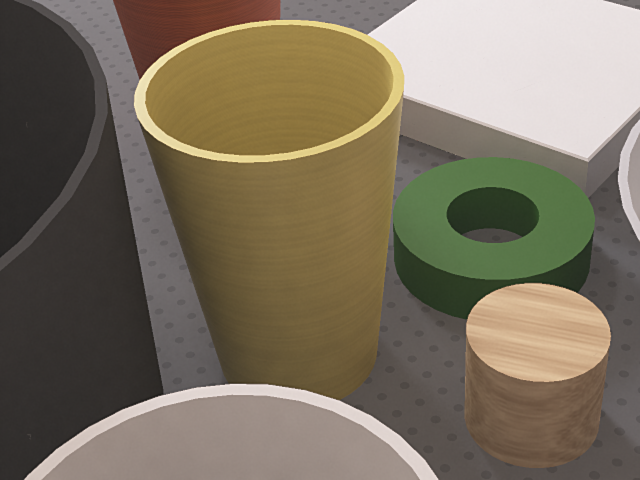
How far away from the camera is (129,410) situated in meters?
0.23

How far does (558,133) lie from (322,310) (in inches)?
5.91

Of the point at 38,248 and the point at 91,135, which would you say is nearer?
the point at 38,248

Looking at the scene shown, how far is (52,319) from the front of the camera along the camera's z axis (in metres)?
0.25

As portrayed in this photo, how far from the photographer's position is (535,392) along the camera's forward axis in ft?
1.01

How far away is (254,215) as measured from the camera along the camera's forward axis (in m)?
0.29

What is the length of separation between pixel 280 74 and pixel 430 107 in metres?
0.12

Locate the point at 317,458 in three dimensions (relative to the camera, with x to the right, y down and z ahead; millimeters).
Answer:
(-1, 45, 230)

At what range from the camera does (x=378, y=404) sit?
1.148ft

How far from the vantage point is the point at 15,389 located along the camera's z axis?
247 millimetres

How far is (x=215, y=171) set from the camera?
282mm

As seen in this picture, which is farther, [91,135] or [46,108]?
[46,108]

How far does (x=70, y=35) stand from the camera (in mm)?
309

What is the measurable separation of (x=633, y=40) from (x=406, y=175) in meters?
0.12

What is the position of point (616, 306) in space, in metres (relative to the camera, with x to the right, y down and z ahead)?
(0.100, 0.022, 0.377)

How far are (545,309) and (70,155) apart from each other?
154mm

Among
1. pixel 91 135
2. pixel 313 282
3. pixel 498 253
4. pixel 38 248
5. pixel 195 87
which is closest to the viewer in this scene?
pixel 38 248
